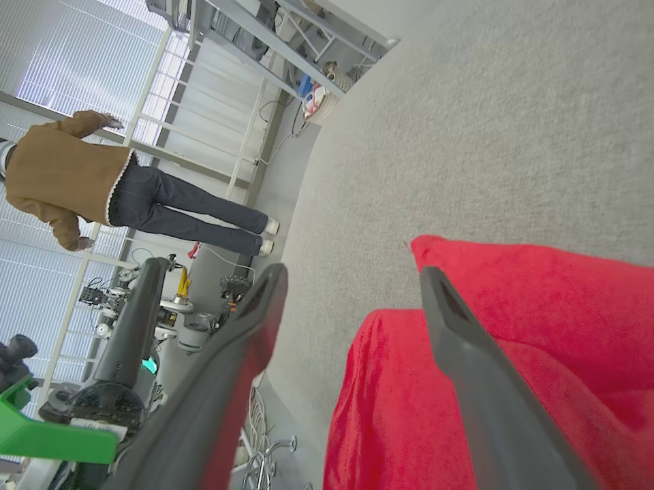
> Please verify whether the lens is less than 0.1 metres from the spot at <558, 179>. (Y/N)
N
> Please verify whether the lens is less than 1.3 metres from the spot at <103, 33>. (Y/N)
N
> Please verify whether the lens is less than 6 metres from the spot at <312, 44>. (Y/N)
Y
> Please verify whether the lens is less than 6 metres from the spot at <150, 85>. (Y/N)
Y
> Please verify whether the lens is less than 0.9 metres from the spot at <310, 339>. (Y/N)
Y
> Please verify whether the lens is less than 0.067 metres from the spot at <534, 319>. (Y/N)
N
